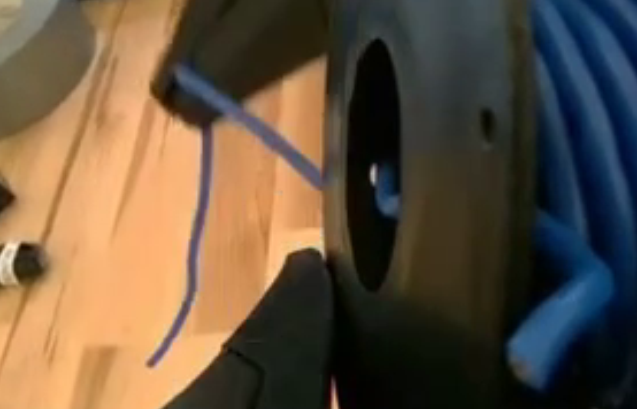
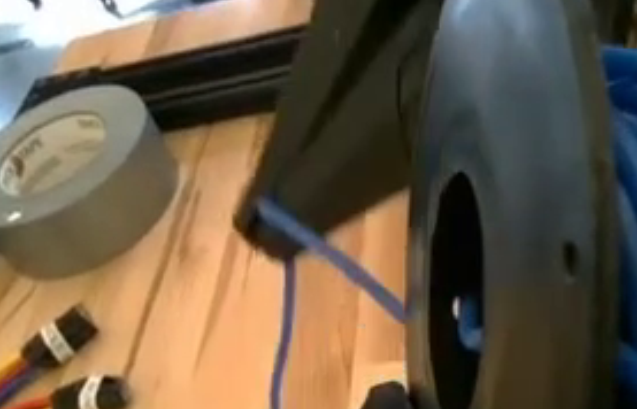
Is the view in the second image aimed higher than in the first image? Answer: yes
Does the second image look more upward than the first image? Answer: yes
